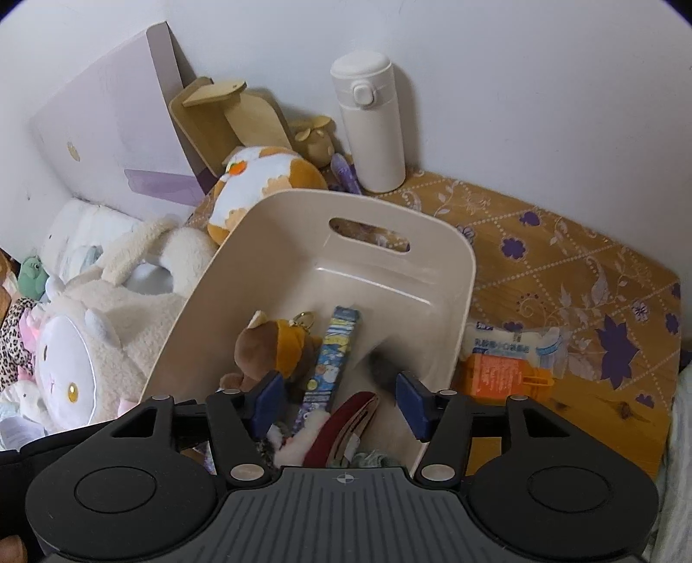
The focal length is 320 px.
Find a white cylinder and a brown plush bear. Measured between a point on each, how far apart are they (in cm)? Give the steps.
White cylinder: pixel (363, 75), depth ≈ 25.4 cm
Brown plush bear: pixel (282, 344), depth ≈ 27.4 cm
Difference in the image plane ≈ 26.3 cm
Depth difference = 27.4 - 25.4 = 2.0 cm
Distance = √(difference in the image plane² + depth difference²) = √(26.3² + 2.0²) = 26.4 cm
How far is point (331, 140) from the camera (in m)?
0.439
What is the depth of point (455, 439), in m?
0.068
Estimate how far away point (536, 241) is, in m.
0.334
